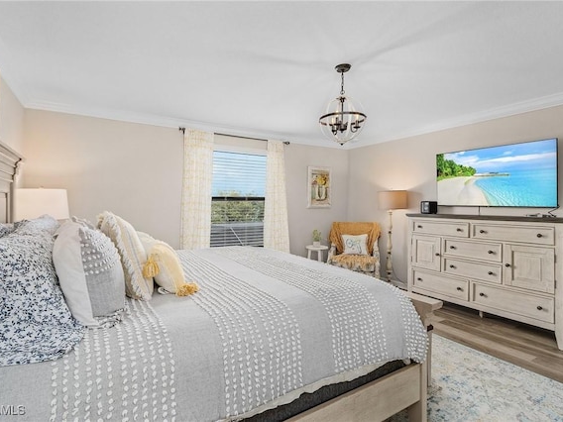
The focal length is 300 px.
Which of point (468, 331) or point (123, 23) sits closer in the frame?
point (123, 23)

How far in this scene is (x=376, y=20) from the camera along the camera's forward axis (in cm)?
194

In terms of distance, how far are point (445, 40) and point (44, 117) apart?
4112 mm

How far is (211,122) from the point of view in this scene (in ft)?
13.8

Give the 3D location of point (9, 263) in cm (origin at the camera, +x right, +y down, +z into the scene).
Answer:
(-88, 17, 94)

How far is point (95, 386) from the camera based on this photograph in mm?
913

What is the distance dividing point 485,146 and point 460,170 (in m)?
0.39

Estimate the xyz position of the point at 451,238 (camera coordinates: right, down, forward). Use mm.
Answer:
(2086, 336, 3734)

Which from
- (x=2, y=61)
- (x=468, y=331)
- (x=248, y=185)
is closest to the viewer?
(x=2, y=61)

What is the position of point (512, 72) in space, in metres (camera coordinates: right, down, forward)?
(2.05, -1.23, 2.70)

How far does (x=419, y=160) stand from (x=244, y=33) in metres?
3.43

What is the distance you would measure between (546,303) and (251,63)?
11.7ft

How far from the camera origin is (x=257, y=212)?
4897 mm

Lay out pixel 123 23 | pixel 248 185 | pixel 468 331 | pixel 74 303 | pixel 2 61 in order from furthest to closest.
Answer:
pixel 248 185, pixel 468 331, pixel 2 61, pixel 123 23, pixel 74 303

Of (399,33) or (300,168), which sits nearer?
(399,33)

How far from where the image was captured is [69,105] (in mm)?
3464

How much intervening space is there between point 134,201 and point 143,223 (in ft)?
1.02

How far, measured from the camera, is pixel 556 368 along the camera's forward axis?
2505 millimetres

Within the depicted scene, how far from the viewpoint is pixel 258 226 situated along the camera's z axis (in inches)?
193

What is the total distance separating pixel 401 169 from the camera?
15.8 ft

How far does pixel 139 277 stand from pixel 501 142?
418 cm

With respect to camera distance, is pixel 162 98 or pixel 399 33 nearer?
pixel 399 33

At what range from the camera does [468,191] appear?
12.7 feet
